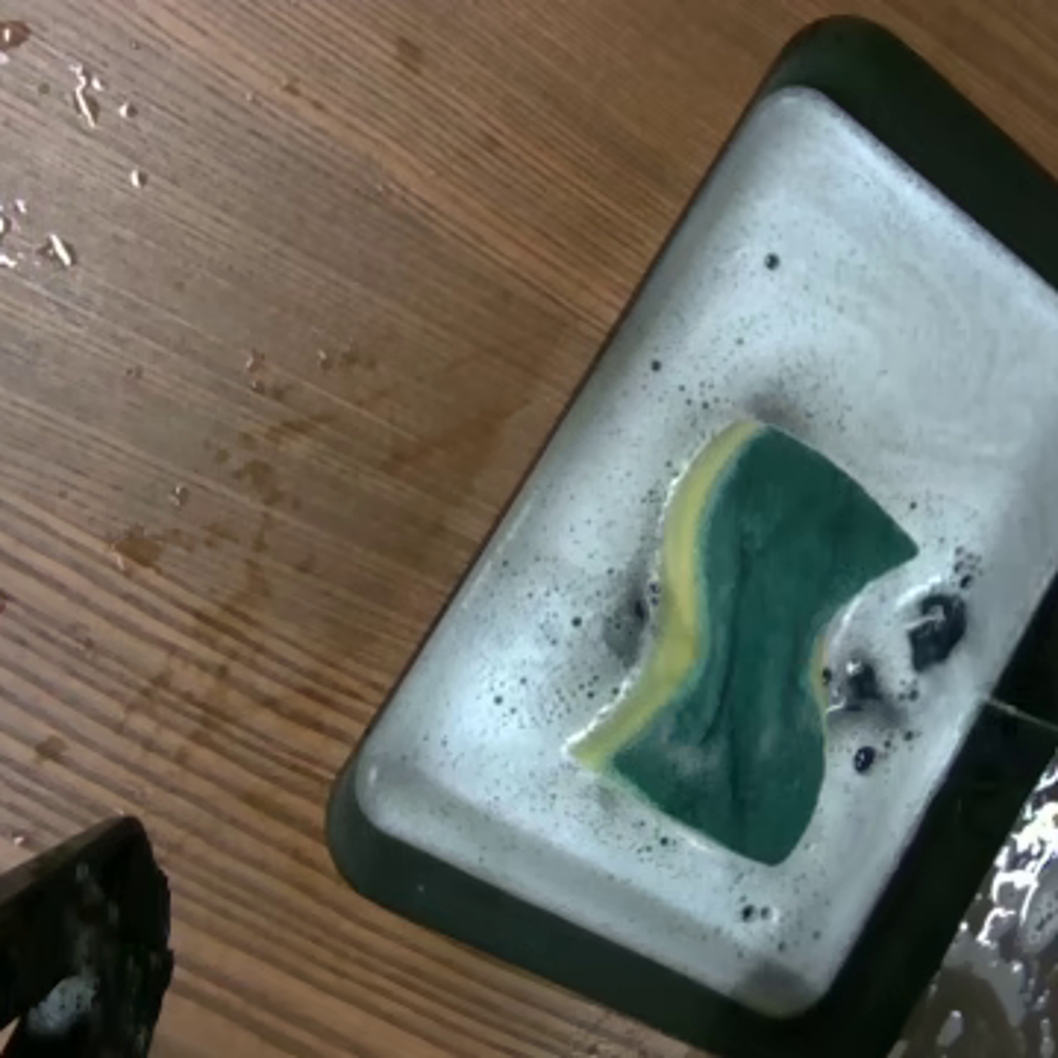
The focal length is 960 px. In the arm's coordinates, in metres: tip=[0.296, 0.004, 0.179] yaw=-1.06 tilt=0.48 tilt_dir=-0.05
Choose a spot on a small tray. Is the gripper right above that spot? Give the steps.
Small tray: pixel (891, 304)
Spot straight below the gripper: (464, 615)
Gap right in the image ≈ 0.135 m
Gap up in the image ≈ 0.096 m
Image right, in the arm's axes = (cos(yaw), sin(yaw)) = (cos(-1.06), sin(-1.06)) = (0.489, -0.872)
Image up, in the arm's axes = (-sin(yaw), cos(yaw)) = (0.872, 0.489)
Move = gap right × image right + gap up × image up = 0.135 × (0.489, -0.872) + 0.096 × (0.872, 0.489) = (0.150, -0.071) m
Goal = tip + move = (0.296, 0.004) + (0.150, -0.071) = (0.446, -0.067) m
Length of the move = √(0.150² + (-0.071)²) = 0.166 m
Lined up (within 0.02 m)? 0.166 ≥ 0.02, so no
